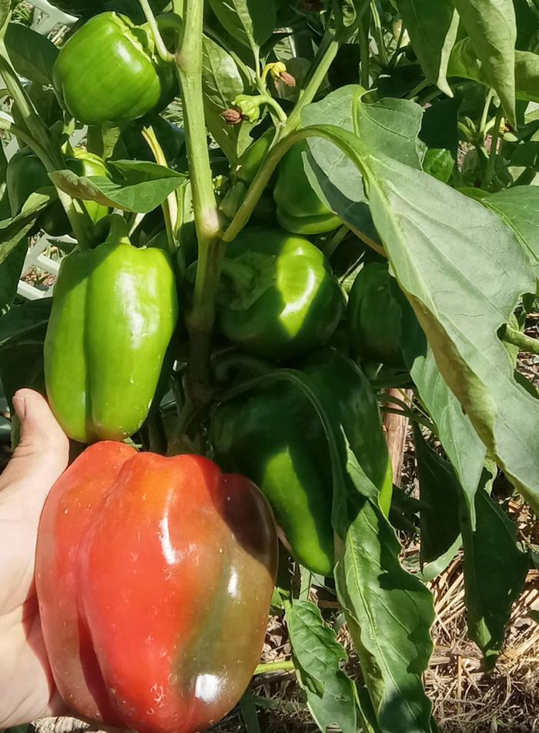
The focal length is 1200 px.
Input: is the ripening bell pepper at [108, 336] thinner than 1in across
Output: no
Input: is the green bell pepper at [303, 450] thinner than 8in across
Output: yes
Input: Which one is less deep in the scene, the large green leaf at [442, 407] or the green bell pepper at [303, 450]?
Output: the large green leaf
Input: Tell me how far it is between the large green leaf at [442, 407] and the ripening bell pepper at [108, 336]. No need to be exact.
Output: 17cm
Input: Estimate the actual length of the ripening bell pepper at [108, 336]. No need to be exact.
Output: 11cm
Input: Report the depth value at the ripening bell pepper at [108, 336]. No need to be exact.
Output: 57cm
